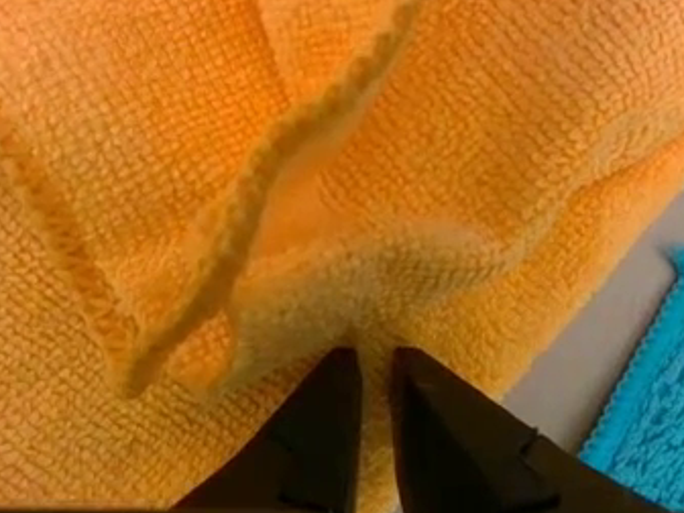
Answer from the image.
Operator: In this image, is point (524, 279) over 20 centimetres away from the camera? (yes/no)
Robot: No.
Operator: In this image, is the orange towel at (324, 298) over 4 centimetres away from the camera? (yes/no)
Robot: Yes.
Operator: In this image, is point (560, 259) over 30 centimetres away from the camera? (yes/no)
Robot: No.
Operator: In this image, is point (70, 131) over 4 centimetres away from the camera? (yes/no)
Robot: Yes.
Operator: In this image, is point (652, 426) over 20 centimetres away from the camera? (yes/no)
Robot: No.
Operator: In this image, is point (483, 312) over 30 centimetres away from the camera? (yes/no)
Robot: No.
